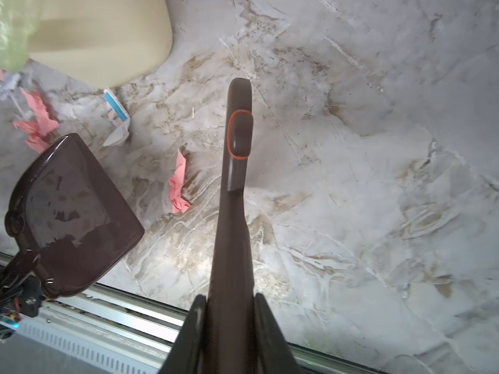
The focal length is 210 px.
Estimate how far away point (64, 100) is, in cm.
41.2
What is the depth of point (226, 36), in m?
0.338
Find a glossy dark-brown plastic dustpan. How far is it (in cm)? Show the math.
Pixel: (72, 223)
Endpoints: (24, 171), (102, 276)
Size in the image = sqrt((102 - 24)**2 + (276 - 171)**2) = 131 px
Actual size ~ 16.6 cm
Depth = focal length * actual size / size in the image = 210 * 16.6 / 131 = 26.6 cm
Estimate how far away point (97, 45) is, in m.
0.274
